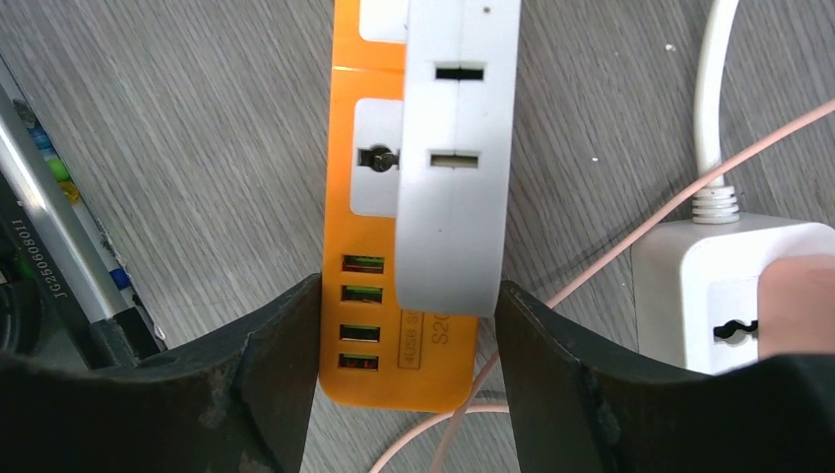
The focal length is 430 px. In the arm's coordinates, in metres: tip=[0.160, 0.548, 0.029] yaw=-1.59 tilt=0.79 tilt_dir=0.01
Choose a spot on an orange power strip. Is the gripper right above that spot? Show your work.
Orange power strip: at (398, 354)
Going straight down, the gripper lands at: (411, 286)
Offset right in the picture ≈ -0.003 m
Offset up in the picture ≈ -0.017 m
Picture right, in the arm's axes = (cos(yaw), sin(yaw)) = (cos(-1.59), sin(-1.59)) = (-0.019, -1.000)
Picture up, in the arm's axes = (-sin(yaw), cos(yaw)) = (1.000, -0.019)
Move = offset right × picture right + offset up × picture up = -0.003 × (-0.019, -1.000) + (-0.017) × (1.000, -0.019) = (-0.017, 0.003) m
Goal = tip + move = (0.160, 0.548) + (-0.017, 0.003) = (0.143, 0.551) m
Distance to move = √((-0.017)² + 0.003²) = 0.017 m
Lined up (within 0.02 m)? 0.017 < 0.02, so yes
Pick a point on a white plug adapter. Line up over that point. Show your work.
White plug adapter: at (700, 263)
Going straight down, the gripper lands at: (411, 286)
Offset right in the picture ≈ 0.088 m
Offset up in the picture ≈ 0.012 m
Picture right, in the arm's axes = (cos(yaw), sin(yaw)) = (cos(-1.59), sin(-1.59)) = (-0.019, -1.000)
Picture up, in the arm's axes = (-sin(yaw), cos(yaw)) = (1.000, -0.019)
Move = offset right × picture right + offset up × picture up = 0.088 × (-0.019, -1.000) + 0.012 × (1.000, -0.019) = (0.010, -0.088) m
Goal = tip + move = (0.160, 0.548) + (0.010, -0.088) = (0.170, 0.460) m
Distance to move = √(0.010² + (-0.088)²) = 0.089 m
Lined up to begin with (within 0.02 m)? 0.089 ≥ 0.02, so no
